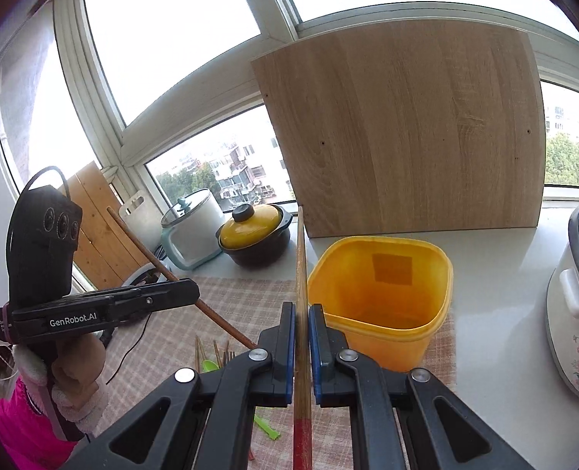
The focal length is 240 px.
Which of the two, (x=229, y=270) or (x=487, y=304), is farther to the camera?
(x=229, y=270)

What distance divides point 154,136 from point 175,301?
641 mm

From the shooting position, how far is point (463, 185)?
13.50 inches

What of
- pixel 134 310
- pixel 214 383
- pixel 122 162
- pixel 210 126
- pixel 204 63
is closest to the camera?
pixel 214 383

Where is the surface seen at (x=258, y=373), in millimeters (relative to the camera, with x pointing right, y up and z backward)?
(-11, -48, -71)

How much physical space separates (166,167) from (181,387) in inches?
33.20

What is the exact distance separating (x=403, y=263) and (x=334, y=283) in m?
0.087

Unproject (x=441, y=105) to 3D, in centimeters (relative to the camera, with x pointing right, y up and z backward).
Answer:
(24.9, 22.1, -28.8)

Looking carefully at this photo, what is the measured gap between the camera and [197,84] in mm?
449

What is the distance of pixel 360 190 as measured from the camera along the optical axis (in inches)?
17.22

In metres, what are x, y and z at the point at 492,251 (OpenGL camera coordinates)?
(0.378, -0.025, -0.317)

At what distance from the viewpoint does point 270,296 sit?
0.443 m

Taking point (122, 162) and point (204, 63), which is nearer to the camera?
point (204, 63)

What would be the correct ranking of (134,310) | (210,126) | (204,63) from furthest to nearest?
(210,126)
(204,63)
(134,310)

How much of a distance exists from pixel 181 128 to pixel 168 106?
0.271ft

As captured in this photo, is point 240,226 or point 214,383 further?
point 240,226

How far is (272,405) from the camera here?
64 mm

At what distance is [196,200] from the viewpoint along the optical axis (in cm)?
60.8

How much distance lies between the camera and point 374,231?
1.555ft

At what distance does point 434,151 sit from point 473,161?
81mm

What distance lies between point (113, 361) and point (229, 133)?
2.285 feet

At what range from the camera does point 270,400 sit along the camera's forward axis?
0.063m

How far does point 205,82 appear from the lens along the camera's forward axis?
17.32 inches
